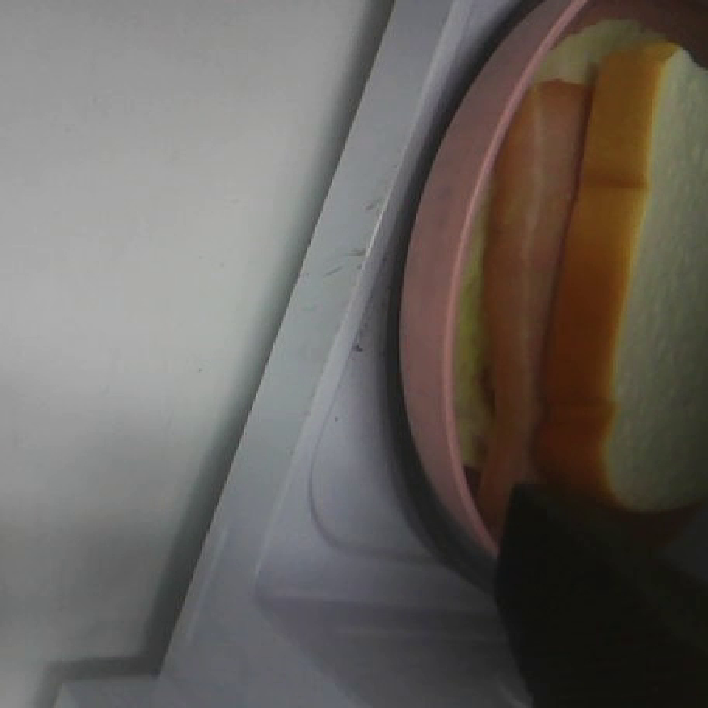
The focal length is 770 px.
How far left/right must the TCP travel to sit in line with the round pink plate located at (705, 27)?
Right 0.169 m
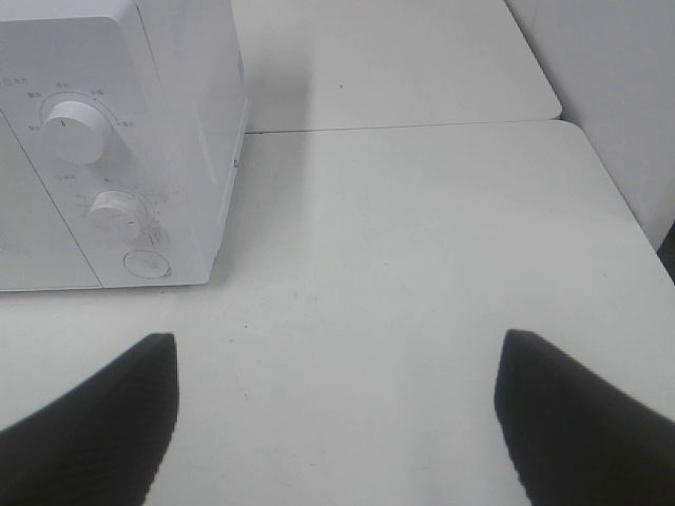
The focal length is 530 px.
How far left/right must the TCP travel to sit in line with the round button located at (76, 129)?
Left 0.152 m
